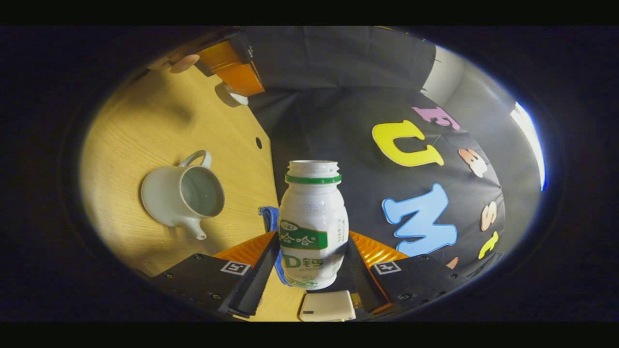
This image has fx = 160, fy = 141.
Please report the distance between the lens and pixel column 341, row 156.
58.3 cm
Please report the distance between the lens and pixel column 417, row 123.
59.7 cm
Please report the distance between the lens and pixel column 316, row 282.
12.5 cm
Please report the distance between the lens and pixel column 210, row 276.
6.0 cm
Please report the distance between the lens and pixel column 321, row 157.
58.6 cm
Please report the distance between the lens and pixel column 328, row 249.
11.6 cm
